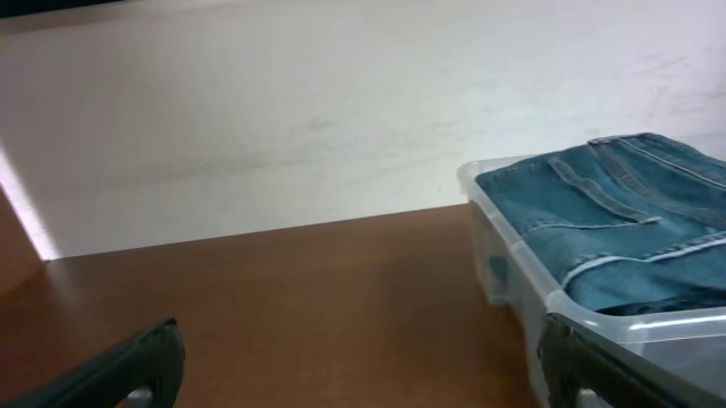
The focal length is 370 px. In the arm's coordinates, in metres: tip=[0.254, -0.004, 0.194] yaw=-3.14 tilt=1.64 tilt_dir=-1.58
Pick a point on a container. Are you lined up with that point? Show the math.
Container: pixel (676, 338)
Going straight down, the gripper lands: below the image
Error right in the image ≈ 0.143 m
Error up in the image ≈ 0.063 m
Image right, in the arm's axes = (cos(yaw), sin(yaw)) = (cos(-3.14), sin(-3.14)) = (-1.000, -0.002)
Image up, in the arm's axes = (-sin(yaw), cos(yaw)) = (0.002, -1.000)
Move = error right × image right + error up × image up = 0.143 × (-1.000, -0.002) + 0.063 × (0.002, -1.000) = (-0.143, -0.063) m
Goal = tip + move = (0.254, -0.004) + (-0.143, -0.063) = (0.111, -0.067) m
Length of the move = √((-0.143)² + (-0.063)²) = 0.156 m
Lined up (within 0.02 m)? 0.156 ≥ 0.02, so no
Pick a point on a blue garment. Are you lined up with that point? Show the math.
Blue garment: pixel (610, 203)
Going straight down, the gripper lands: below the image
Error right in the image ≈ 0.193 m
Error up in the image ≈ 0.201 m
Image right, in the arm's axes = (cos(yaw), sin(yaw)) = (cos(-3.14), sin(-3.14)) = (-1.000, -0.002)
Image up, in the arm's axes = (-sin(yaw), cos(yaw)) = (0.002, -1.000)
Move = error right × image right + error up × image up = 0.193 × (-1.000, -0.002) + 0.201 × (0.002, -1.000) = (-0.193, -0.201) m
Goal = tip + move = (0.254, -0.004) + (-0.193, -0.201) = (0.061, -0.205) m
Length of the move = √((-0.193)² + (-0.201)²) = 0.279 m
Lined up (within 0.02 m)? 0.279 ≥ 0.02, so no
